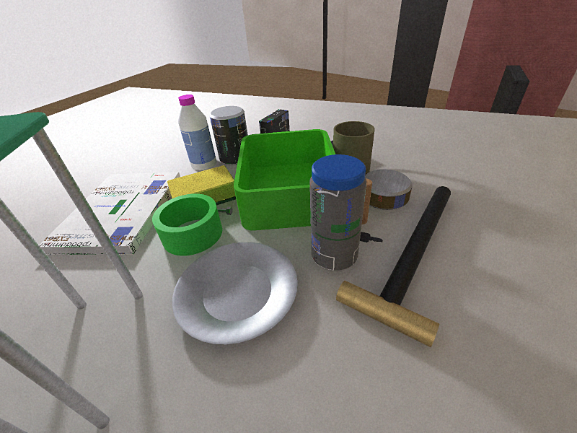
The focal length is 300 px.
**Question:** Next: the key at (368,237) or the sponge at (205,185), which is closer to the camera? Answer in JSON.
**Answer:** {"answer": "key"}

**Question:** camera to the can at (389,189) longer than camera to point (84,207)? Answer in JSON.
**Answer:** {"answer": true}

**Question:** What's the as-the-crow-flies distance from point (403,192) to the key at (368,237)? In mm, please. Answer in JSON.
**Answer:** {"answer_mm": 105}

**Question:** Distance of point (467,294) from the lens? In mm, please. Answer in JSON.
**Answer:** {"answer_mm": 365}

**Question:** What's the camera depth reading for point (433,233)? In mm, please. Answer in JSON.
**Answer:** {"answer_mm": 453}

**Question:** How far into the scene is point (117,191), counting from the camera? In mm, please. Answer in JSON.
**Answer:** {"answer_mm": 574}

